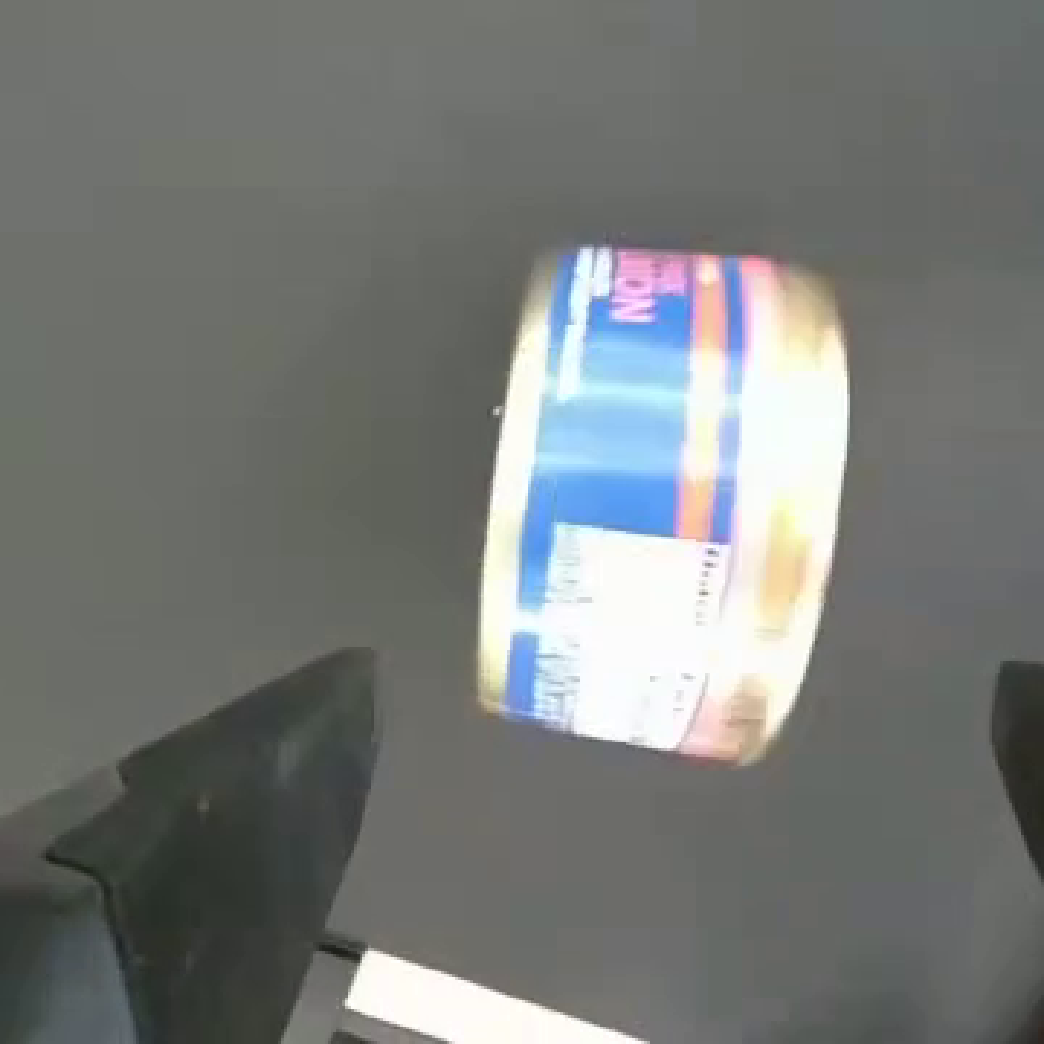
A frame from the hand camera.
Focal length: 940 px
Prompt: how wide the blue-and-red-labelled tin at (671, 462) is?
A. 0.01 m
B. 0.02 m
C. 0.09 m
D. 0.05 m
Response: D. 0.05 m

Prompt: How much length does the blue-and-red-labelled tin at (671, 462) have?
A. 0.07 m
B. 0.12 m
Response: A. 0.07 m

Prompt: i need the depth for the blue-and-red-labelled tin at (671, 462)
A. 0.21 m
B. 0.12 m
Response: B. 0.12 m

